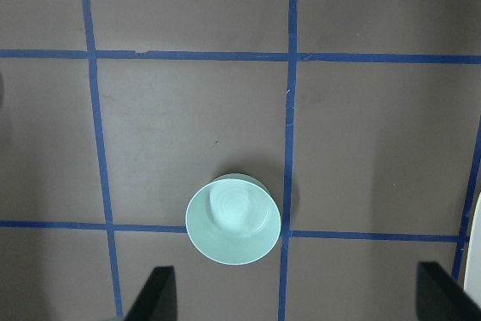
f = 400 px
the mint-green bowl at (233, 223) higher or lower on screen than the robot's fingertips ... higher
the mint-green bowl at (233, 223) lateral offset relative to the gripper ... left: 5.7 centimetres
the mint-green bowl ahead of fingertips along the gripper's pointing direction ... 36.7 centimetres
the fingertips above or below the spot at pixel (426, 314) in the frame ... above
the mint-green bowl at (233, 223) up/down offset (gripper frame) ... down: 10.6 centimetres
